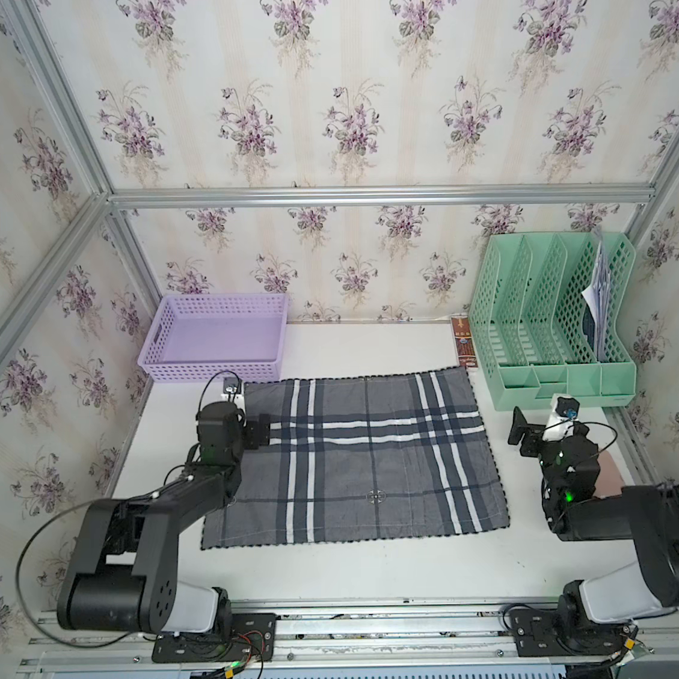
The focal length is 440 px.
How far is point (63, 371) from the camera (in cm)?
87.5
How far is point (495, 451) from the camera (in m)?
0.979
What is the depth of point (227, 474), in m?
0.688
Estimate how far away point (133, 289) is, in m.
1.111
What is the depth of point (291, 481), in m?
0.935
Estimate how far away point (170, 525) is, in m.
0.467
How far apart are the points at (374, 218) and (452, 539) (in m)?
0.730
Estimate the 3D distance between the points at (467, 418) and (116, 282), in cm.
89.2
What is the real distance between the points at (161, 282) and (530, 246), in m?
0.934
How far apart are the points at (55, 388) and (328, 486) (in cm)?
56.1
